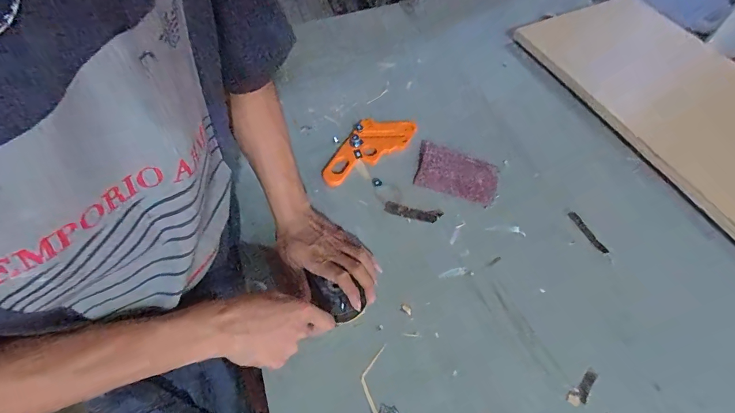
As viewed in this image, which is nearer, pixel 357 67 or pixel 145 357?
pixel 145 357

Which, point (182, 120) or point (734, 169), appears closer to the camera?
point (182, 120)

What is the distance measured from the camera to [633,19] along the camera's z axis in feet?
2.972

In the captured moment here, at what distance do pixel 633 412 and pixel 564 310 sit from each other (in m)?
0.122

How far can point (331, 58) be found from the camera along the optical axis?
81.1cm

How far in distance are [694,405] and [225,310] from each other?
516mm

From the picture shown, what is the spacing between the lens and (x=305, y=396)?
0.426 m

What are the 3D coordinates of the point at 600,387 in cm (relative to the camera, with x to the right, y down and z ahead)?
(26.5, 20.6, 44.7)

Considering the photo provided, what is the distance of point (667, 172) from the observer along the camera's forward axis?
24.28 inches

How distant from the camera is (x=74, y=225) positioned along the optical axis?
0.790 feet

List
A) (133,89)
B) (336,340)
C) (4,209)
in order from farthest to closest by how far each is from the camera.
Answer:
(336,340) > (133,89) > (4,209)

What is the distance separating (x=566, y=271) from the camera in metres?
0.529

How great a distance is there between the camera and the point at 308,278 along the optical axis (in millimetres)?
495

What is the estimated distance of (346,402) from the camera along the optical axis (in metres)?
0.429

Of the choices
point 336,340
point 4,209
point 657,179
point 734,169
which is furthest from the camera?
point 734,169

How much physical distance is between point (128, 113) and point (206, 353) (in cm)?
23.2

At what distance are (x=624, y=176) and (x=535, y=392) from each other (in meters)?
0.388

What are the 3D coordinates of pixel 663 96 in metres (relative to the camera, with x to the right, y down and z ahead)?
(0.644, -0.241, 0.851)

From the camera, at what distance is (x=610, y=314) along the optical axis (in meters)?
0.490

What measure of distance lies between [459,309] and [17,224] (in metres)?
0.442

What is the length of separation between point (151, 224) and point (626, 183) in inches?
26.36

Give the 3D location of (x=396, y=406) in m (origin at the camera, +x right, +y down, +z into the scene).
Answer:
(0.031, 0.222, 0.430)

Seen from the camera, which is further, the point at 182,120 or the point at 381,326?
the point at 381,326
